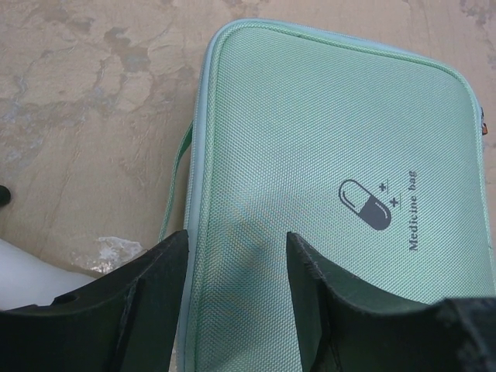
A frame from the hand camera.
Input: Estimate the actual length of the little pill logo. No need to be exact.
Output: About 39 mm
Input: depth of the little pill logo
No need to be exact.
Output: About 182 mm
